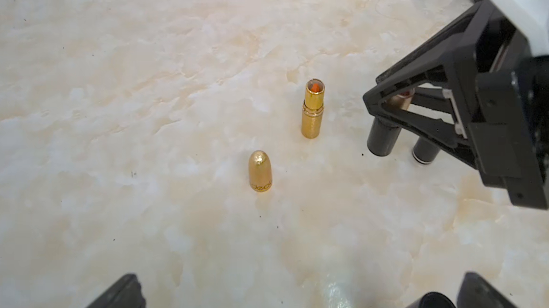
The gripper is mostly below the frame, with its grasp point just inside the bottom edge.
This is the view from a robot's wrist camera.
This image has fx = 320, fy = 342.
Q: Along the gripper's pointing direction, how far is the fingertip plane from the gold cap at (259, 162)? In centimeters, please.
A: About 14.1 centimeters.
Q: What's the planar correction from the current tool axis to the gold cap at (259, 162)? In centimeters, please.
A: 3.2 centimeters left / 5.7 centimeters down.
